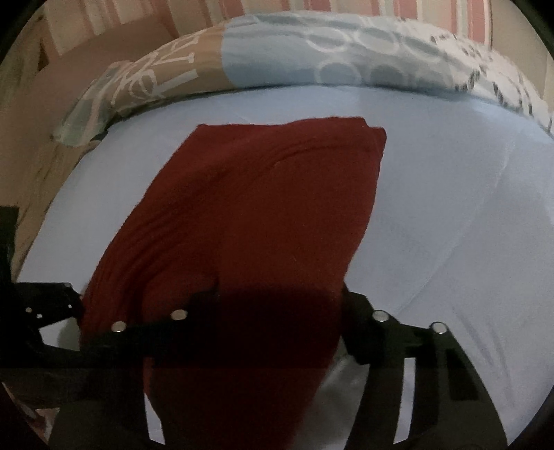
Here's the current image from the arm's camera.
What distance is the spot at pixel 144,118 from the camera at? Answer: 0.482 metres
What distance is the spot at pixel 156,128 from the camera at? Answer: 0.398 metres
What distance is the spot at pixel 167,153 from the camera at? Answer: 0.309 metres
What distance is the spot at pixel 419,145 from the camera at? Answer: 0.214 metres
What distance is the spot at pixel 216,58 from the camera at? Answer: 0.359 metres
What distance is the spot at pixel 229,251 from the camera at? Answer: 0.121 metres
